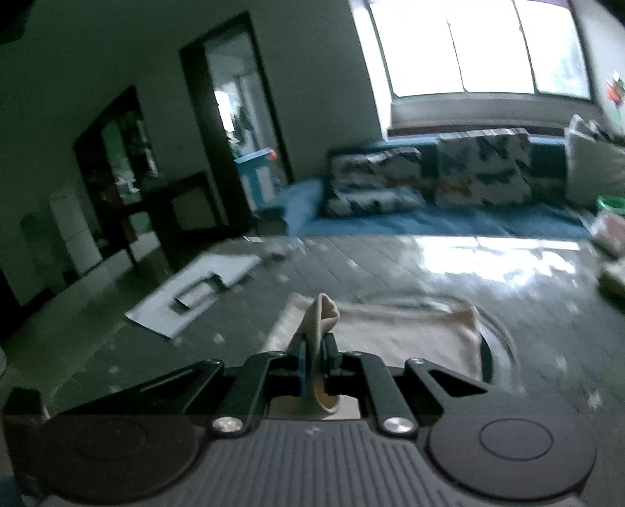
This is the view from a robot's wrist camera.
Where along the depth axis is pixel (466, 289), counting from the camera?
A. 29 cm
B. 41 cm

B. 41 cm

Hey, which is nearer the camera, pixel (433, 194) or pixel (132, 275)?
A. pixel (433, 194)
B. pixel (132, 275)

A. pixel (433, 194)

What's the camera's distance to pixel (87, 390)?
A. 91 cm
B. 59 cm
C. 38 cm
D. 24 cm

C. 38 cm

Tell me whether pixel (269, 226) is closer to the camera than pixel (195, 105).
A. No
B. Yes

B. Yes

